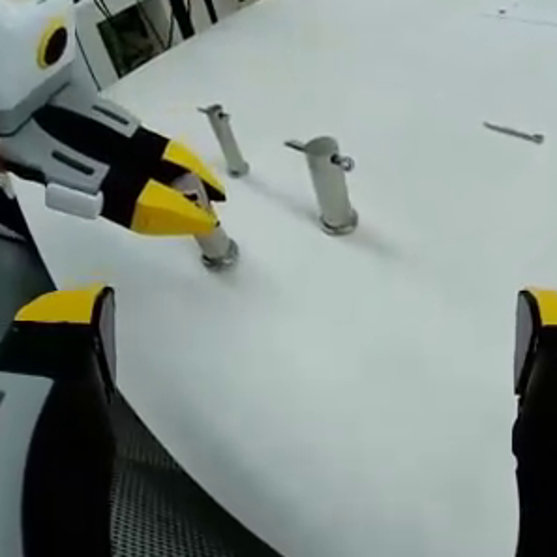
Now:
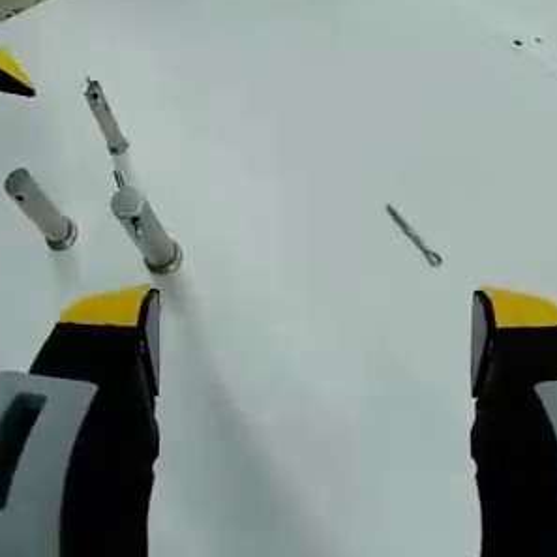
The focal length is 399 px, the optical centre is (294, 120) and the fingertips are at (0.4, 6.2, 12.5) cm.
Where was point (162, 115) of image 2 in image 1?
[260, 141]
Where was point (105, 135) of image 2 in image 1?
[227, 159]
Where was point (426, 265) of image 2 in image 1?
[534, 143]
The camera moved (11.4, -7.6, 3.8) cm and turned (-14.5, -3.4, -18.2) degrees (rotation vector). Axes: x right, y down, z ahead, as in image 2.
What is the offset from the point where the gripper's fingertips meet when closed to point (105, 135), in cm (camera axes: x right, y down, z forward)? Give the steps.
Match in image 1: (227, 159)
Lens distortion: too large to triangulate
Estimated depth ≈ 27.9 cm
Right of the camera ≈ -14.3 cm
Down from the camera ≈ 1.2 cm
Offset = (right, down, depth) - fingertips = (-14.3, 1.2, 27.9) - (0.4, 6.2, 12.5) = (-14.7, -5.0, 15.4) cm
Between the fingers? no
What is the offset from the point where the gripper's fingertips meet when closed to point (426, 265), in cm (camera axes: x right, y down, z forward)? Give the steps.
Match in image 1: (534, 143)
Lens distortion: noticeable, but triangulation still works here
With the camera's turn undone = (534, 143) rotated by (14.5, 3.4, 18.2) degrees = (561, 123)
Parallax in y = 123 - 265 = -142 px
Pixels from centre = 123 - 120 = 3 px
Depth = (focal length · move down - pixels from centre · move ahead) / parallax = (399 · (-7.6) - 3 · 3.8) / (-142) = (-3032.4 - 11.4) / (-142) = -3043.8 / (-142) = 21.4 cm
Right of the camera ≈ 7.7 cm
Down from the camera ≈ 8.5 cm
Offset = (right, down, depth) - fingertips = (7.7, 8.5, 21.4) - (0.4, 6.2, 12.5) = (7.3, 2.3, 8.9) cm
Between the fingers? no
